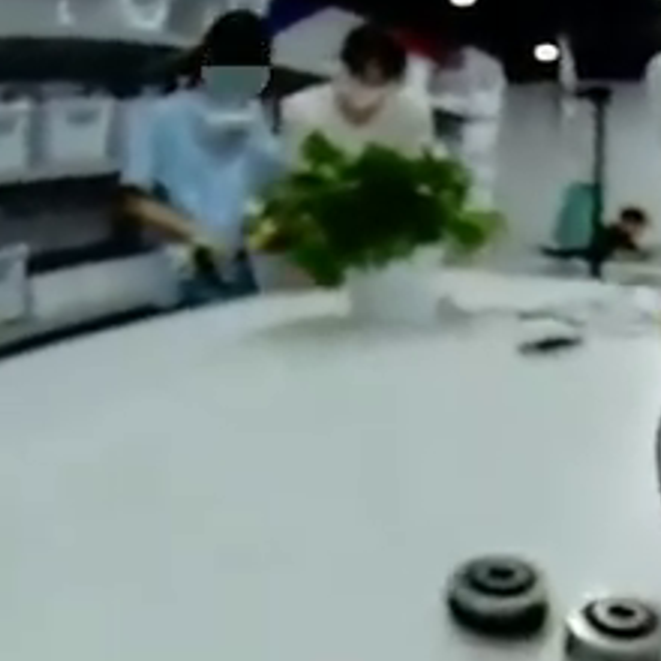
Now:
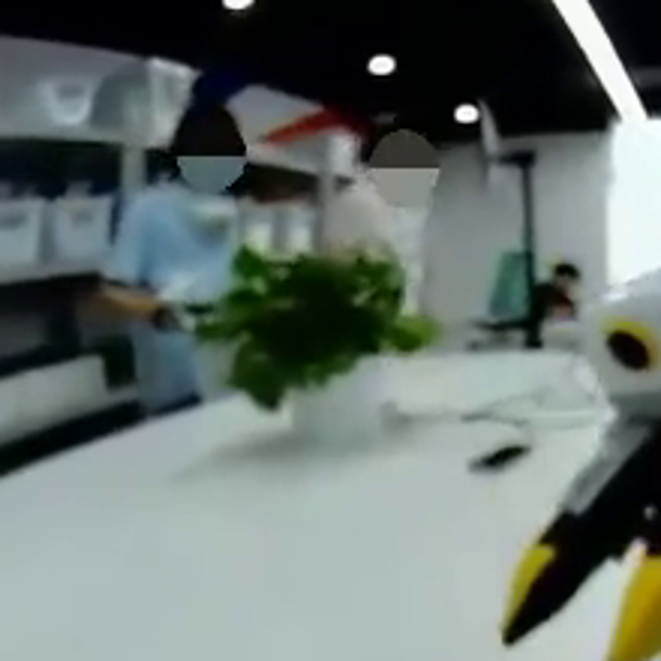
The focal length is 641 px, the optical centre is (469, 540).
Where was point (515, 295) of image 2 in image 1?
[580, 226]
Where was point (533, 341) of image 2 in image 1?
[594, 272]
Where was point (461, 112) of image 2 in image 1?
[540, 51]
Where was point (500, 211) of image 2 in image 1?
[572, 145]
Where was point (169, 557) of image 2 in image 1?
[215, 398]
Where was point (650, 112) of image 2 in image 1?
out of view
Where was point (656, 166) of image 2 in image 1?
out of view
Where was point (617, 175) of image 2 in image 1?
out of view
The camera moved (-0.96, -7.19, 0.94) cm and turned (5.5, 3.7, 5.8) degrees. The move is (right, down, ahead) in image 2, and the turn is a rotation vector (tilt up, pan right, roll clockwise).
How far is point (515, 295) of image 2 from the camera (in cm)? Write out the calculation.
Match in image 1: (580, 226)
Lens distortion: too large to triangulate
Depth by eye ~ 212.8 cm
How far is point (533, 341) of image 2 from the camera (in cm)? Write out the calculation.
Match in image 1: (594, 272)
Lens distortion: too large to triangulate
Depth by eye ~ 226.9 cm
